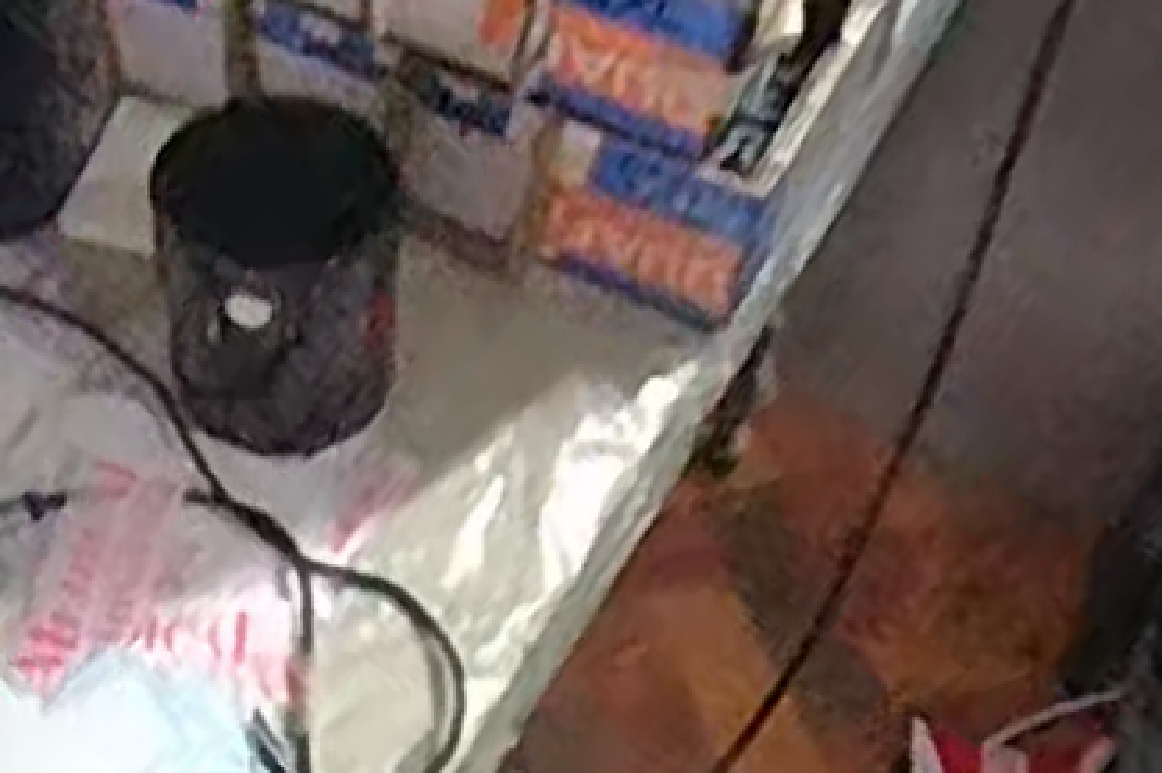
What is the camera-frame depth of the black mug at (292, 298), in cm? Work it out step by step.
Opposite edges: (276, 96), (276, 457)
True span across the line of sight ≈ 12.3 cm
Apparent span = 457 - 96 = 361 px
Focal length ≈ 2010 px
Depth = focal length · true span / apparent span = 2010 · 12.3 / 361 = 68.5 cm
